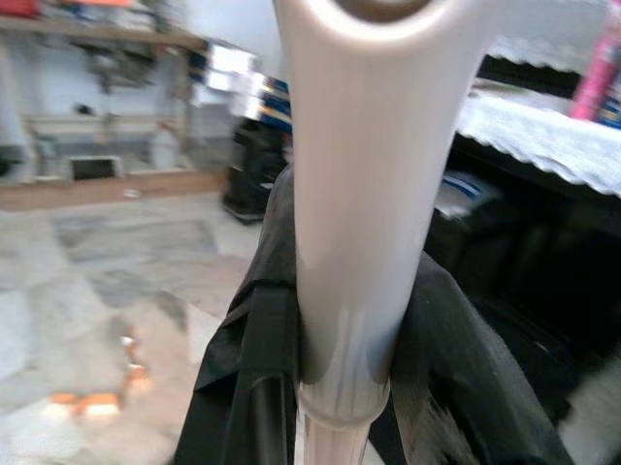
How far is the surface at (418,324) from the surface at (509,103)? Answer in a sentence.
That's roughly 106.3 cm.
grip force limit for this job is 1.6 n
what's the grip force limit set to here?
the grip force limit is 1.6 n.
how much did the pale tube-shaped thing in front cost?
i can't tell its price from a photo.
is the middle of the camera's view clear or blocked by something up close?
blocked by something up close
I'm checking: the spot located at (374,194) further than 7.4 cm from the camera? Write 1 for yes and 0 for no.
0
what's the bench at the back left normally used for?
it's for working on or keeping things on.
